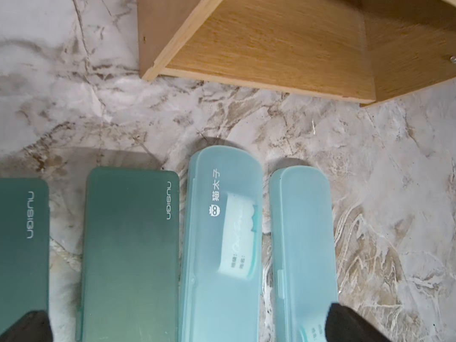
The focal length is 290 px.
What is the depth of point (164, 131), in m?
0.253
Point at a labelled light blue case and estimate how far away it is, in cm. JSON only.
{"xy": [306, 285], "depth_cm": 28.3}
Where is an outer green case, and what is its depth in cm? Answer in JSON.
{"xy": [127, 312], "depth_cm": 19.6}
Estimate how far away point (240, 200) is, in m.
0.259
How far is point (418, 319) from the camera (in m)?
0.392
